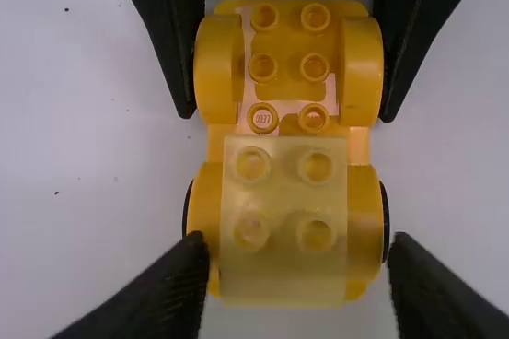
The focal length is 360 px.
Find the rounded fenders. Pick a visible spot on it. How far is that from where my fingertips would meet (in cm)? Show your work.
Where the fingertips would meet: pixel (296, 252), depth ≈ 9.5 cm
Rounded fenders: pixel (218, 72), depth ≈ 10.1 cm
Forward = object depth - fingertip depth = 10.1 - 9.5 = 0.6 cm
Right of the fingertips ≈ -2.2 cm
Down from the fingertips ≈ -4.8 cm
Distance = sqrt(forward^2 + right^2 + down^2) = sqrt(0.6^2 + (-2.2)^2 + (-4.8)^2) = 5.3 cm
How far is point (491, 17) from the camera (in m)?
0.137
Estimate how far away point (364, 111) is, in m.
0.107
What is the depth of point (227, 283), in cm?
9.1
